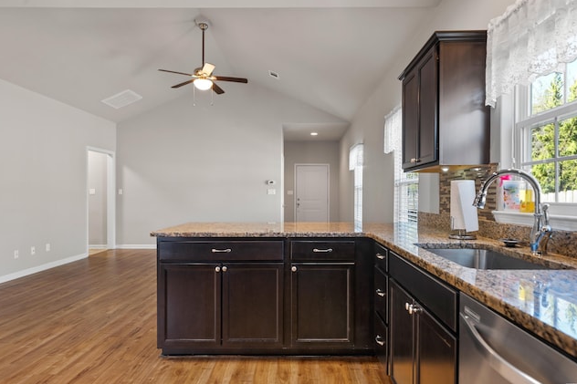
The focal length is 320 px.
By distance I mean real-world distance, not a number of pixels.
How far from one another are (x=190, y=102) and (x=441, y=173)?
5.64m

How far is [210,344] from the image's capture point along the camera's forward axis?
88.9 inches

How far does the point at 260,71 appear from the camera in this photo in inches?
231

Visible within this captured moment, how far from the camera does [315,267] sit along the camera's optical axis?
7.39 feet

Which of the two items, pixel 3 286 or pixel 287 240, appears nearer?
pixel 287 240

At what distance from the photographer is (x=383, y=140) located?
4.19 metres

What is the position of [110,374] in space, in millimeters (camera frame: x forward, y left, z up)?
(2146, 1175, -1207)

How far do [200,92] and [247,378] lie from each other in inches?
229

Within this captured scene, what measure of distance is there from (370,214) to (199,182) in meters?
3.65

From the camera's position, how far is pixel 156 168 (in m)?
6.80

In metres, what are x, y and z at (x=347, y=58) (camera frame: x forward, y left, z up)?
(3.92, -0.71, 1.61)

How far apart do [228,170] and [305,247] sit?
4834mm

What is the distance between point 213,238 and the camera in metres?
2.25

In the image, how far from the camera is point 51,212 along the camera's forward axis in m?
5.05

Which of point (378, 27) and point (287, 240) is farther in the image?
point (378, 27)

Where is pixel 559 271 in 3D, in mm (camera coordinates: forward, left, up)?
(1158, -966, -283)

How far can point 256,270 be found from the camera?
2252 millimetres

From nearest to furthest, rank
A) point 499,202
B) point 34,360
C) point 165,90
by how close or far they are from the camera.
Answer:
point 499,202 → point 34,360 → point 165,90

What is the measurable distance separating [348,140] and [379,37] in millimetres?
3901

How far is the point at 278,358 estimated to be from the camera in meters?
2.32

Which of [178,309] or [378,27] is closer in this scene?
[178,309]

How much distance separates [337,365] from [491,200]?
1497 mm

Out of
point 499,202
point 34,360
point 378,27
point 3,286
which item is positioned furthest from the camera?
point 3,286
